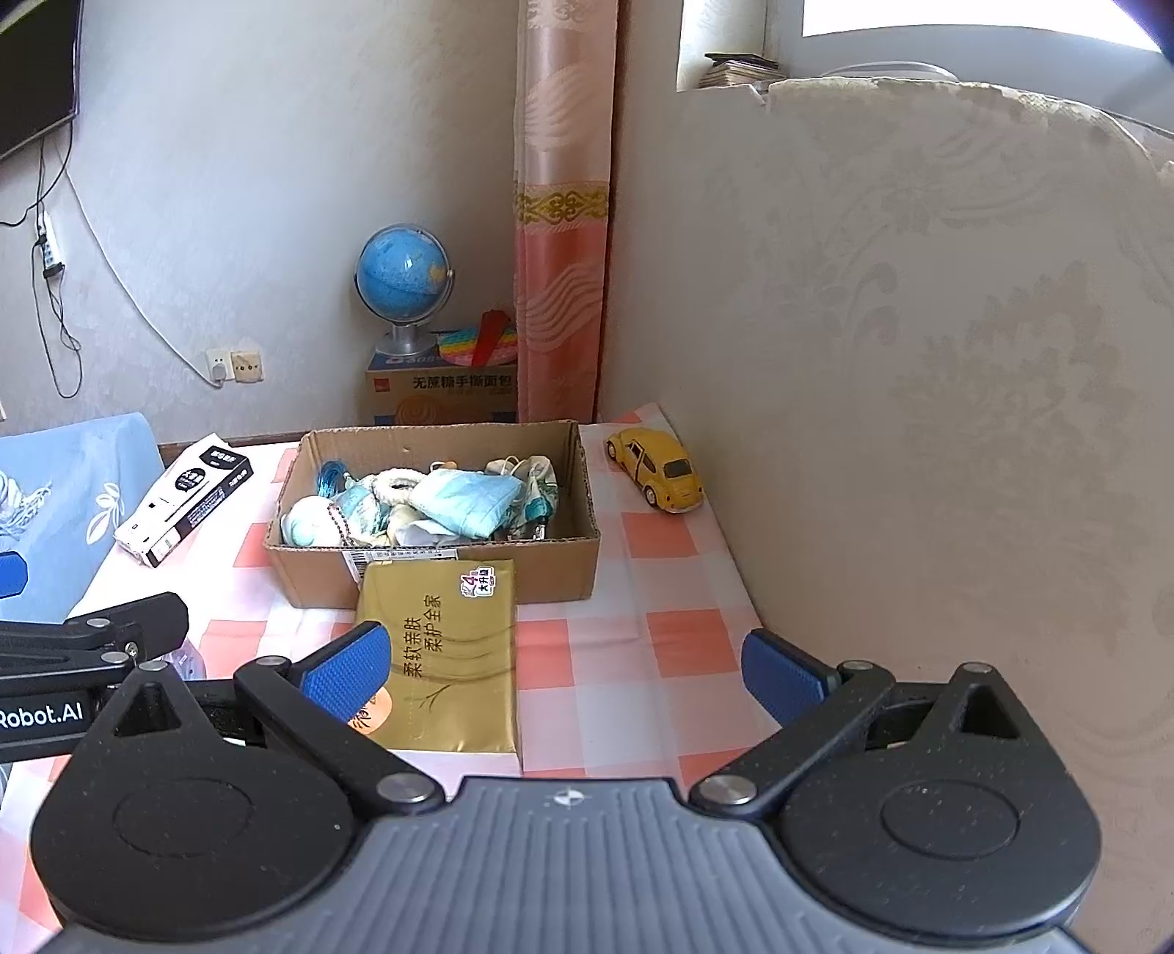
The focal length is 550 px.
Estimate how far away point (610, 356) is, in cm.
89.5
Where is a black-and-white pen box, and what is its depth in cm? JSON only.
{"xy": [184, 500], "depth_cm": 42.7}
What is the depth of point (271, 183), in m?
0.975
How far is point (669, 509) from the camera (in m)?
0.462
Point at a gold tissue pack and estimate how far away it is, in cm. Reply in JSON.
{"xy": [447, 653], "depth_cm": 27.7}
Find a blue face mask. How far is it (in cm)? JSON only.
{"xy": [467, 500], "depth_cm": 34.5}
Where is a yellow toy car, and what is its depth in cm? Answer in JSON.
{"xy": [656, 466], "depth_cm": 46.4}
